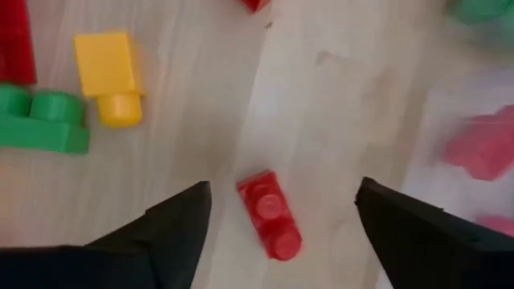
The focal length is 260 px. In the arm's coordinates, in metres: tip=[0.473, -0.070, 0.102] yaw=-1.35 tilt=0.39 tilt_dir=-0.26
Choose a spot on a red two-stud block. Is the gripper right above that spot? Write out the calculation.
Red two-stud block: pixel (259, 189)
Going straight down, the gripper lands at: (247, 166)
Offset right in the picture ≈ 0.006 m
Offset up in the picture ≈ -0.015 m
Picture right, in the arm's axes = (cos(yaw), sin(yaw)) = (cos(-1.35), sin(-1.35)) = (0.219, -0.976)
Picture up, in the arm's axes = (-sin(yaw), cos(yaw)) = (0.976, 0.219)
Move = offset right × picture right + offset up × picture up = 0.006 × (0.219, -0.976) + (-0.015) × (0.976, 0.219) = (-0.013, -0.009) m
Target = tip + move = (0.473, -0.070) + (-0.013, -0.009) = (0.460, -0.079) m
Distance to move = √((-0.013)² + (-0.009)²) = 0.016 m
Lined up (within 0.02 m)? 0.016 < 0.02, so yes
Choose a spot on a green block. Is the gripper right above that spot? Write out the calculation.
Green block: pixel (42, 120)
Going straight down, the gripper lands at: (247, 166)
Offset right in the picture ≈ -0.129 m
Offset up in the picture ≈ 0.032 m
Picture right, in the arm's axes = (cos(yaw), sin(yaw)) = (cos(-1.35), sin(-1.35)) = (0.219, -0.976)
Picture up, in the arm's axes = (-sin(yaw), cos(yaw)) = (0.976, 0.219)
Move = offset right × picture right + offset up × picture up = -0.129 × (0.219, -0.976) + 0.032 × (0.976, 0.219) = (0.003, 0.133) m
Target = tip + move = (0.473, -0.070) + (0.003, 0.133) = (0.476, 0.063) m
Distance to move = √(0.003² + 0.133²) = 0.133 m
Lined up (within 0.02 m)? 0.133 ≥ 0.02, so no
